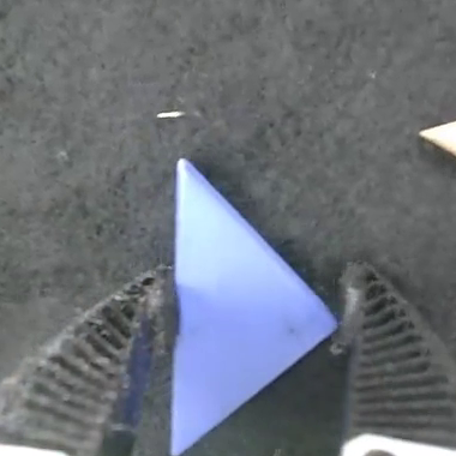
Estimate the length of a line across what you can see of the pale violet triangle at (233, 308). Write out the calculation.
True span ~ 3.3 cm
Edge pixels: (178, 307), (329, 310)
Apparent span = sqrt((329 - 178)**2 + (310 - 307)**2) = 151 px
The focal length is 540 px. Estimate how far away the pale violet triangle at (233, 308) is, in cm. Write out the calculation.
Distance = focal length * true span / apparent span = 540 * 3.3 / 151 = 11.8 cm
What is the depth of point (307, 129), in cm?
11.5
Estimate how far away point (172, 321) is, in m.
0.12
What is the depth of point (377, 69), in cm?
11.1
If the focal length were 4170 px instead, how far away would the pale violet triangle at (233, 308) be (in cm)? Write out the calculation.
Distance = focal length * true span / apparent span = 4170 * 3.3 / 151 = 91.1 cm
